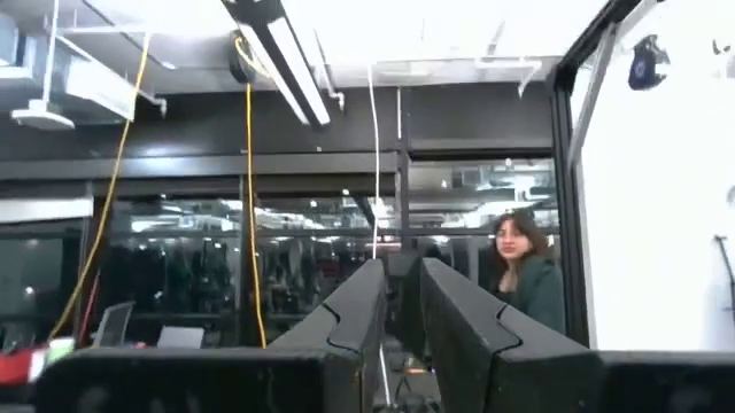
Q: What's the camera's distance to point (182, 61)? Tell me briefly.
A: Point (182, 61) lies at roughly 220 centimetres from the camera.
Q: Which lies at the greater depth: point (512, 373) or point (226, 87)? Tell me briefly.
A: Of point (512, 373) and point (226, 87), the more remote from the camera is point (226, 87).
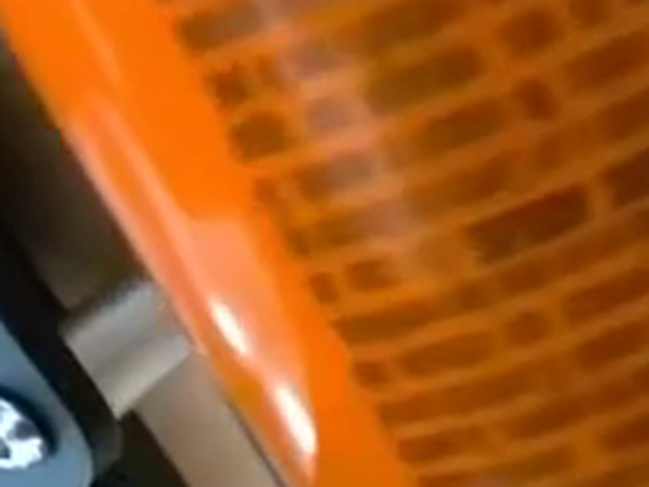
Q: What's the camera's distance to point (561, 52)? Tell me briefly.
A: Point (561, 52) lies at roughly 6 centimetres from the camera.
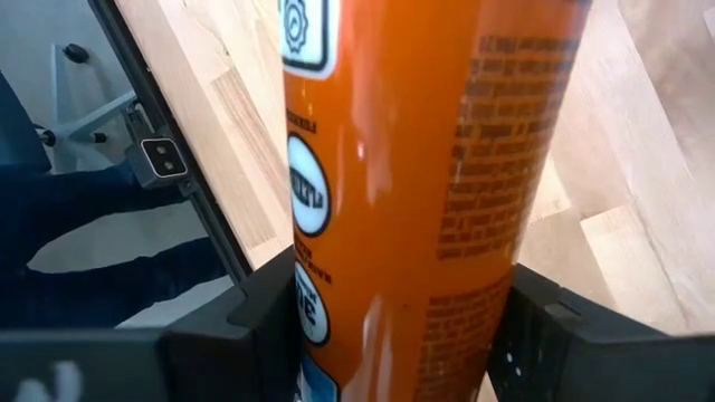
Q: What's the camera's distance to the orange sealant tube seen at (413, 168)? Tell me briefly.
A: The orange sealant tube seen at (413, 168) lies at roughly 5 centimetres from the camera.
